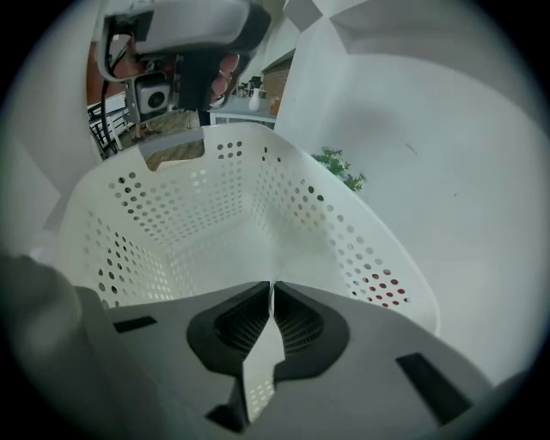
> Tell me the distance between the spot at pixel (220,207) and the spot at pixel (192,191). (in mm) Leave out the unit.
67
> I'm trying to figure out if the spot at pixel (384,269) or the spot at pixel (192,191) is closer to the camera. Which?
spot at pixel (384,269)
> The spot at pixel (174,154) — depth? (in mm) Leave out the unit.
1418
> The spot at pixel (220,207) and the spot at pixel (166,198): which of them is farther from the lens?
spot at pixel (220,207)
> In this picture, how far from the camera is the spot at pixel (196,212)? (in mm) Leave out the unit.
210
